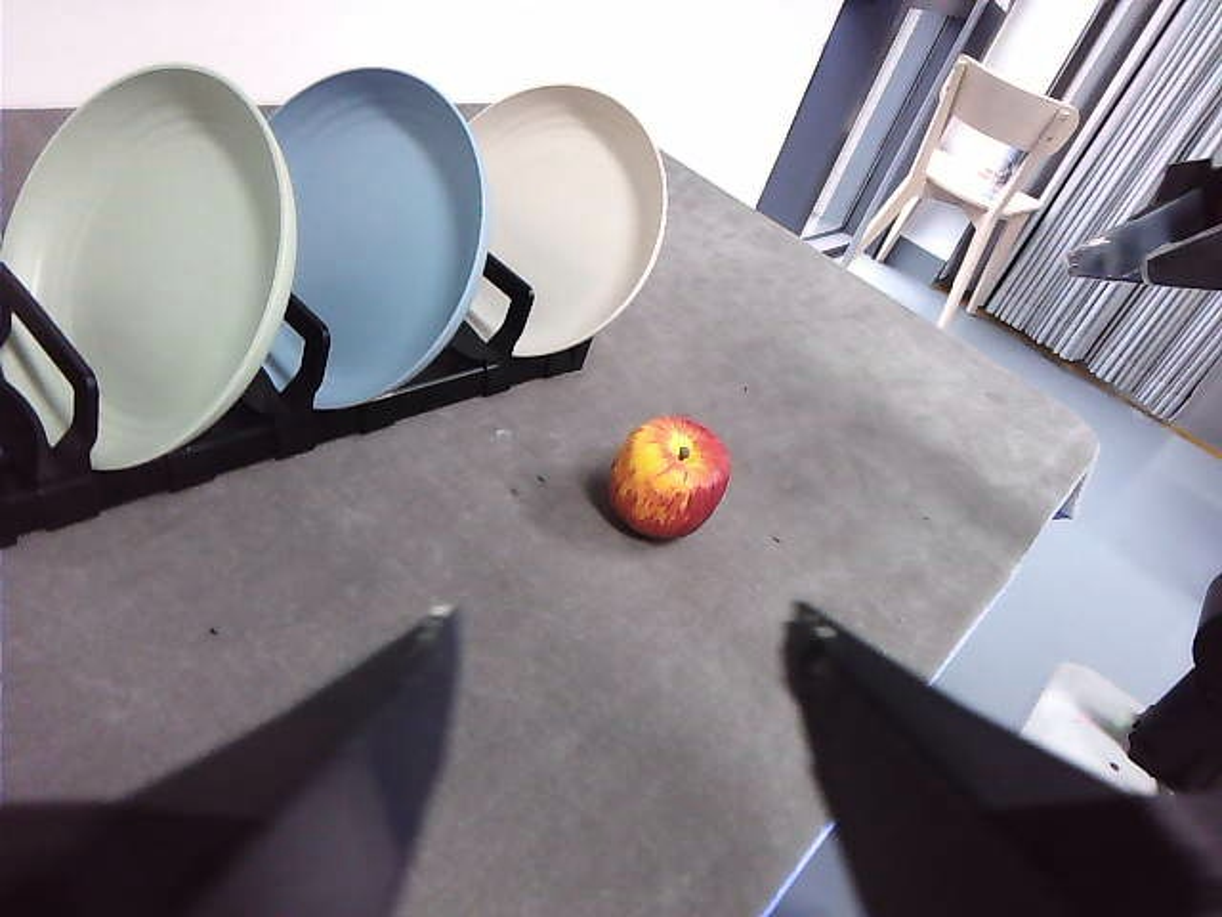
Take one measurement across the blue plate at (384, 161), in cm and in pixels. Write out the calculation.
Physical size ≈ 18.9 cm
Opposite edges: (366, 69), (409, 377)
Apparent size = sqrt((409 - 366)^2 + (377 - 69)^2) = 311 px
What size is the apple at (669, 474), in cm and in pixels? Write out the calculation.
Physical size ≈ 7.8 cm
Opposite edges: (634, 528), (702, 426)
Apparent size = sqrt((702 - 634)^2 + (528 - 426)^2) = 123 px
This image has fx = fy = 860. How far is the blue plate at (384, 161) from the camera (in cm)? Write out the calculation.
Depth = focal length * physical size / apparent size = 860 * 18.9 / 311 = 52.3 cm
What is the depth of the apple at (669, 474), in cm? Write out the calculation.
Depth = focal length * physical size / apparent size = 860 * 7.8 / 123 = 54.5 cm
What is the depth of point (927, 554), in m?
0.647
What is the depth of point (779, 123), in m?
1.655
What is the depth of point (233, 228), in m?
0.438
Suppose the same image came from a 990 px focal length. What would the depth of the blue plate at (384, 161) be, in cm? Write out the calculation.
Depth = focal length * physical size / apparent size = 990 * 18.9 / 311 = 60.2 cm
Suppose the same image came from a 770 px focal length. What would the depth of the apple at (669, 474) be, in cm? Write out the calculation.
Depth = focal length * physical size / apparent size = 770 * 7.8 / 123 = 48.8 cm
